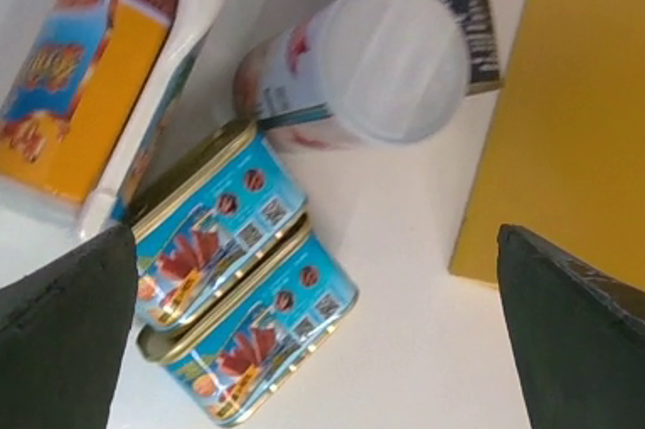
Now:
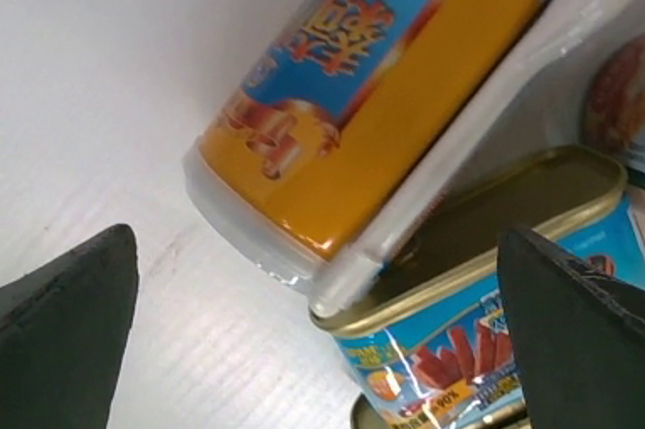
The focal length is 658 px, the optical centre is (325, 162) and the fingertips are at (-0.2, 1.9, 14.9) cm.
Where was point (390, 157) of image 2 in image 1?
[104, 131]
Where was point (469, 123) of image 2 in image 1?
[145, 103]
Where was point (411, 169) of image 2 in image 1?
[119, 136]
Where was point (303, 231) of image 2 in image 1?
[61, 189]
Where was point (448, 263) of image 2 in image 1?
[164, 197]
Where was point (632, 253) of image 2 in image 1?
[272, 166]
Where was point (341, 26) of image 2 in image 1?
[52, 63]
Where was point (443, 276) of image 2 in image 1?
[162, 204]
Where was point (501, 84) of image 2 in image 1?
[157, 76]
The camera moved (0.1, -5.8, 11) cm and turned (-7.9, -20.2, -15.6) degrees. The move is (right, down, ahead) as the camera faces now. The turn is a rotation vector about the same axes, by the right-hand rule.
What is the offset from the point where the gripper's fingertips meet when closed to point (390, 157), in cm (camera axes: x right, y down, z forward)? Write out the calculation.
In image 1: (104, 131)
Lens distortion: small
With the camera's turn undone = (104, 131) rotated by (7.9, 20.2, 15.6) degrees = (367, 17)
Disparity in y = 17 - 157 = -140 px
Pixels from centre = 17 - 162 = -145 px
Depth = (focal length · move down - pixels from centre · move ahead) / disparity = (658 · (-5.8) - (-145) · 11) / (-140) = (-3816.4 - (-1595)) / (-140) = -2221.4 / (-140) = 15.9 cm
Right of the camera = (x - centre x) · depth / focal length = (390 - 325) · 15.9 / 658 = 1.6 cm
Down from the camera = (y - centre y) · depth / focal length = (157 - 162) · 15.9 / 658 = -0.1 cm
Offset = (right, down, depth) - fingertips = (1.6, -0.1, 15.9) - (-0.2, 1.9, 14.9) = (1.8, -2.0, 1.0) cm
Is that point where the fingertips would close? no
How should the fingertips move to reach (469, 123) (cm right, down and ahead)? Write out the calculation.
In image 1: (145, 103)
Lens distortion: small
With the camera's turn undone = (145, 103) rotated by (7.9, 20.2, 15.6) degrees = (412, -2)
Disparity in y = -2 - 123 = -125 px
Pixels from centre = -2 - 162 = -164 px
Depth = (focal length · move down - pixels from centre · move ahead) / disparity = (658 · (-5.8) - (-164) · 11) / (-125) = (-3816.4 - (-1804)) / (-125) = -2012.4 / (-125) = 16.1 cm
Right of the camera = (x - centre x) · depth / focal length = (469 - 325) · 16.1 / 658 = 3.5 cm
Down from the camera = (y - centre y) · depth / focal length = (123 - 162) · 16.1 / 658 = -1.0 cm
Offset = (right, down, depth) - fingertips = (3.5, -1.0, 16.1) - (-0.2, 1.9, 14.9) = (3.7, -2.9, 1.2) cm
Is that point where the fingertips would close? no
